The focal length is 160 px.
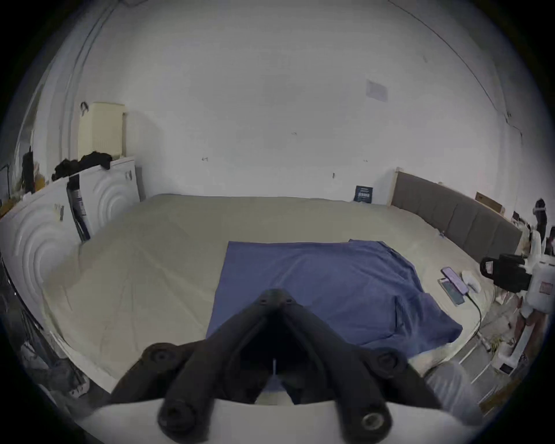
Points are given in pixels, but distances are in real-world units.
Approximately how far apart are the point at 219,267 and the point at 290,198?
80.8 centimetres

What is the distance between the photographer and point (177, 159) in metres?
1.05

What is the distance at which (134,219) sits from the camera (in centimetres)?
67.5

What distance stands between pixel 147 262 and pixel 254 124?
104.2cm

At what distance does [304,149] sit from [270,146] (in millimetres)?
251

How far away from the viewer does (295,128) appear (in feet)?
3.39

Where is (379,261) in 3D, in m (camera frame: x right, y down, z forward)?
(0.363, 0.138, 0.506)

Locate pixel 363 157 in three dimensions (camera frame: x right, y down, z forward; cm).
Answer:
(68.7, -52.8, 113.8)

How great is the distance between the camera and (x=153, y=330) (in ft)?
0.76

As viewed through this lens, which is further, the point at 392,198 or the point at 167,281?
the point at 392,198

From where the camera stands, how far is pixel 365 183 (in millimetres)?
1232

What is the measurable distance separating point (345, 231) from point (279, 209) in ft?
1.27

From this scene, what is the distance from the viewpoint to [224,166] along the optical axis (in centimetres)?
111.4

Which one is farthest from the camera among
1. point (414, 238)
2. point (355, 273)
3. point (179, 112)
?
point (179, 112)

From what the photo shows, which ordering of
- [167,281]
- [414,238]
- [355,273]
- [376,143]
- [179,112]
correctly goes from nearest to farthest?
[167,281] → [355,273] → [414,238] → [179,112] → [376,143]

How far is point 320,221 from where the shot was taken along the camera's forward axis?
806mm

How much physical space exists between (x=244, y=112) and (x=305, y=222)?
0.87 m

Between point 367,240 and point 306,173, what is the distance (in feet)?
2.34

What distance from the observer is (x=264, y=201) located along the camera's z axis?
3.417 feet

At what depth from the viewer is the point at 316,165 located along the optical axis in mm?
1157

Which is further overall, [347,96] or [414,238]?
[347,96]

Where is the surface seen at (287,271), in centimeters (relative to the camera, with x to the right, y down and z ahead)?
(2.6, 14.1, 45.7)

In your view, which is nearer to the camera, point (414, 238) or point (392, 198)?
point (414, 238)
